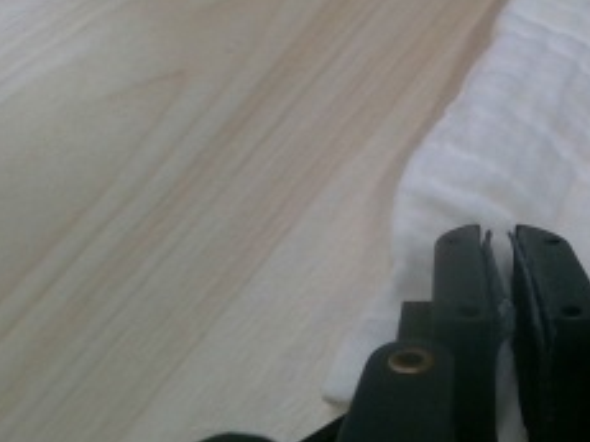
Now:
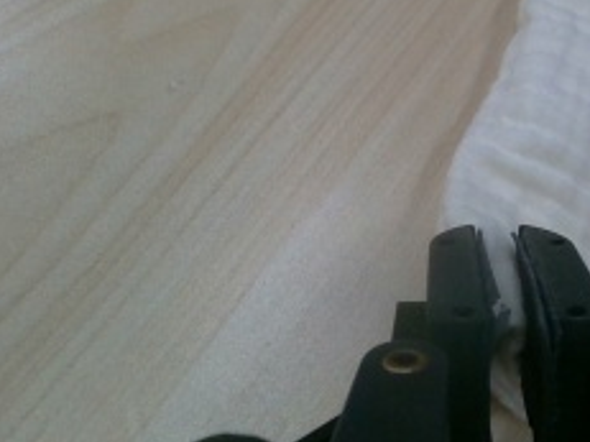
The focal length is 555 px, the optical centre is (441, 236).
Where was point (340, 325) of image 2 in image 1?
[376, 256]
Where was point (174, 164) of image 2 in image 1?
[232, 115]
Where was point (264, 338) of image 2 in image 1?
[307, 265]
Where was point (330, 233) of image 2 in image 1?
[369, 175]
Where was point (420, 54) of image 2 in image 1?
[458, 13]
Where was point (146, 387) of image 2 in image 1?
[205, 303]
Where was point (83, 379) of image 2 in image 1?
[152, 294]
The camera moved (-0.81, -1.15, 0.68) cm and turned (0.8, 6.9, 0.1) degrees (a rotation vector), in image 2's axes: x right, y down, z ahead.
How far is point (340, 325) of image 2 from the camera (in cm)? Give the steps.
In image 1: (376, 256)
Lens distortion: small
With the camera's turn undone = (376, 256) rotated by (-0.8, -6.9, -0.1) degrees = (307, 264)
Disparity in y = 264 − 325 = -61 px
Pixels from centre = 264 − 236 = 28 px
Depth = (focal length × move down − pixels from centre × move ahead) ÷ disparity = (555 × (-1.15) − 28 × 0.68) ÷ (-61) = (-638.25 − 19.04) ÷ (-61) = -657.29 ÷ (-61) = 10.8 cm
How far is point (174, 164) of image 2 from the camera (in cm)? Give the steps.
In image 1: (232, 115)
Lens distortion: small
With the camera's turn undone = (232, 115) rotated by (-0.8, -6.9, -0.1) degrees = (152, 117)
Disparity in y = 117 − 164 = -47 px
Pixels from centre = 117 − 236 = -119 px
Depth = (focal length × move down − pixels from centre × move ahead) ÷ disparity = (555 × (-1.15) − (-119) × 0.68) ÷ (-47) = (-638.25 − (-80.92)) ÷ (-47) = -557.33 ÷ (-47) = 11.9 cm
